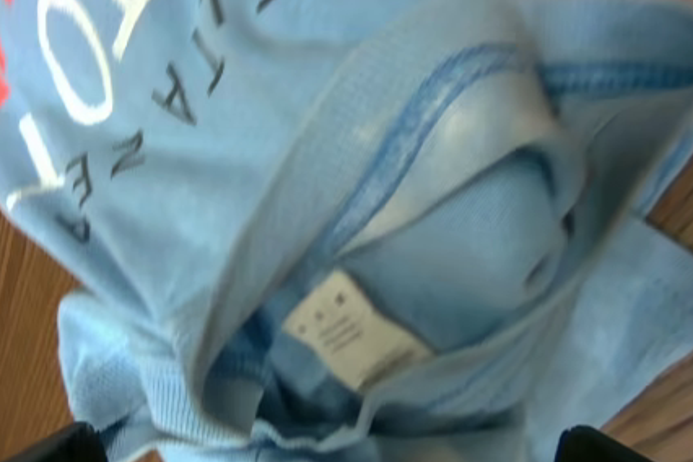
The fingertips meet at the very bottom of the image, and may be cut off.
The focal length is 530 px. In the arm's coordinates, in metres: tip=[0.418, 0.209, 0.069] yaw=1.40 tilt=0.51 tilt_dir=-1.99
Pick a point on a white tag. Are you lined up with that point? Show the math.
White tag: at (386, 345)
Where the gripper would land: (405, 361)
Gap right in the image: about -0.005 m
Gap up in the image: about 0.003 m
Image right, in the arm's axes = (cos(yaw), sin(yaw)) = (cos(1.40), sin(1.40)) = (0.170, 0.985)
Image up, in the arm's axes = (-sin(yaw), cos(yaw)) = (-0.985, 0.170)
Move = gap right * image right + gap up * image up = -0.005 * (0.170, 0.985) + 0.003 * (-0.985, 0.170) = (-0.004, -0.004) m
Goal = tip + move = (0.418, 0.209) + (-0.004, -0.004) = (0.414, 0.205) m
Length of the move = sqrt((-0.004)^2 + (-0.004)^2) = 0.006 m
Lined up (within 0.02 m)? 0.006 < 0.02, so yes
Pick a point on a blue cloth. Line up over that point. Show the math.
Blue cloth: at (259, 129)
Where the gripper would land: (405, 361)
Gap right in the image: about -0.037 m
Gap up in the image: about 0.054 m
Image right, in the arm's axes = (cos(yaw), sin(yaw)) = (cos(1.40), sin(1.40)) = (0.170, 0.985)
Image up, in the arm's axes = (-sin(yaw), cos(yaw)) = (-0.985, 0.170)
Move = gap right * image right + gap up * image up = -0.037 * (0.170, 0.985) + 0.054 * (-0.985, 0.170) = (-0.059, -0.027) m
Goal = tip + move = (0.418, 0.209) + (-0.059, -0.027) = (0.359, 0.182) m
Length of the move = sqrt((-0.059)^2 + (-0.027)^2) = 0.065 m
Lined up before the move (within 0.02 m)? 0.065 >= 0.02, so no
